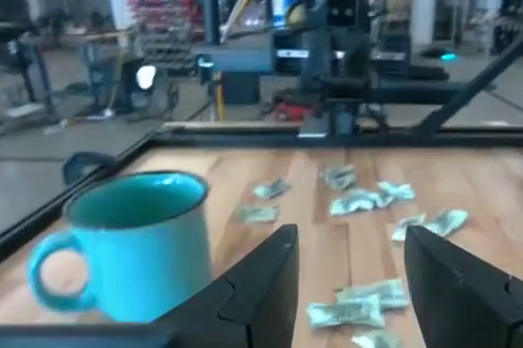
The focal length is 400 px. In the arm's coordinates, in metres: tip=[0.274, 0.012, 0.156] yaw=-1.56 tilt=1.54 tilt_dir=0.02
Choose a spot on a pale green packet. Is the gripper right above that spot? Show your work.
Pale green packet: pixel (355, 311)
Where the gripper would land: below the image
Offset right in the image ~ 0.019 m
Offset up in the image ~ 0.170 m
Image right, in the arm's axes = (cos(yaw), sin(yaw)) = (cos(-1.56), sin(-1.56)) = (0.011, -1.000)
Image up, in the arm's axes = (-sin(yaw), cos(yaw)) = (1.000, 0.011)
Move = offset right * image right + offset up * image up = 0.019 * (0.011, -1.000) + 0.170 * (1.000, 0.011) = (0.170, -0.017) m
New position = tip + move = (0.274, 0.012) + (0.170, -0.017) = (0.444, -0.005) m
Length of the move = sqrt(0.170**2 + (-0.017)**2) = 0.171 m
Lined up (within 0.02 m)? 0.171 >= 0.02, so no
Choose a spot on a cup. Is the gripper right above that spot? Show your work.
Cup: pixel (147, 259)
Where the gripper would land: below the image
Offset right in the image ~ -0.138 m
Offset up in the image ~ 0.154 m
Image right, in the arm's axes = (cos(yaw), sin(yaw)) = (cos(-1.56), sin(-1.56)) = (0.011, -1.000)
Image up, in the arm's axes = (-sin(yaw), cos(yaw)) = (1.000, 0.011)
Move = offset right * image right + offset up * image up = -0.138 * (0.011, -1.000) + 0.154 * (1.000, 0.011) = (0.152, 0.140) m
New position = tip + move = (0.274, 0.012) + (0.152, 0.140) = (0.426, 0.152) m
Length of the move = sqrt(0.152**2 + 0.140**2) = 0.207 m
Lined up (within 0.02 m)? 0.207 >= 0.02, so no
